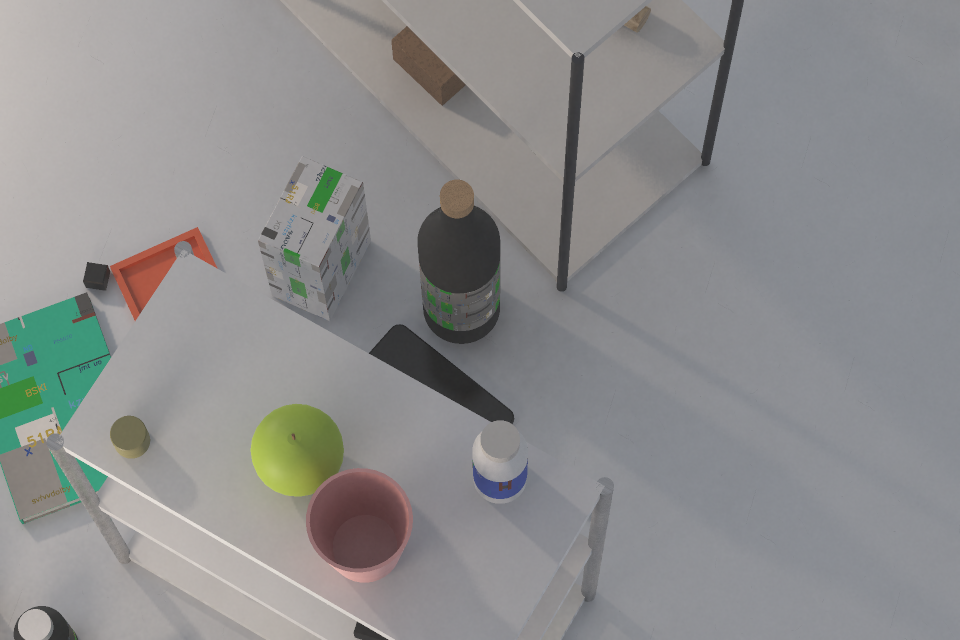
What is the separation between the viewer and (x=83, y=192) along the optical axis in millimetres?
2534

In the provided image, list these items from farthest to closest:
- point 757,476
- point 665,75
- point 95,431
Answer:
point 757,476, point 665,75, point 95,431

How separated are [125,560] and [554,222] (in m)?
0.534

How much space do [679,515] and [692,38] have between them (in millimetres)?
464

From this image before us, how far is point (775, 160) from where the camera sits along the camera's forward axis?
2540 mm

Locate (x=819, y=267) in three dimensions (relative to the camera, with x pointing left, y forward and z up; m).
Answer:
(-0.336, 2.503, 0.052)

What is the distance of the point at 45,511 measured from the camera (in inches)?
95.36

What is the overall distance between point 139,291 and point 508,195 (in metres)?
0.377

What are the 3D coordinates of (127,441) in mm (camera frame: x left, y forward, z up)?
(280, 2010, -97)

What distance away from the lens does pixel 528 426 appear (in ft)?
8.048

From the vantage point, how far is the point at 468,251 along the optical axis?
227.8cm

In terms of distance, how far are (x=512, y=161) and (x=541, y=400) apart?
248 millimetres

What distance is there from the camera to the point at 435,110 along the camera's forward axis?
2.548m

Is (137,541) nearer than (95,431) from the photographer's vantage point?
No

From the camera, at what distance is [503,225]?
8.246 feet

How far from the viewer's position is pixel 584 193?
251.8 cm

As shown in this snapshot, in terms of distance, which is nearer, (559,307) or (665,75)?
(665,75)
